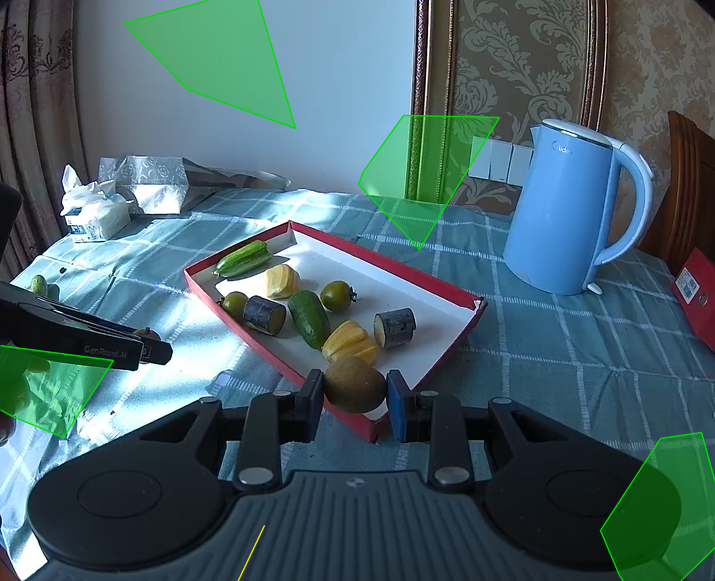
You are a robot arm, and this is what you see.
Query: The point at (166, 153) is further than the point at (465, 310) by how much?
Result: About 20 inches.
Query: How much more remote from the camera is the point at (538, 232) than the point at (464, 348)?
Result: About 3 inches.
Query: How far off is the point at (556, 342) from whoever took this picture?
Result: About 13 inches.
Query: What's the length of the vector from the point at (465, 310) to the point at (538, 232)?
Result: About 7 inches.
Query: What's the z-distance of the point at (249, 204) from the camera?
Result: About 25 inches.
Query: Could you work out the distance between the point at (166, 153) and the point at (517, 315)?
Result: About 40 inches.
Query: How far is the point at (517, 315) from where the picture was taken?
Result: About 15 inches.
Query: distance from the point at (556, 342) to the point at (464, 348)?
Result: About 5 inches.
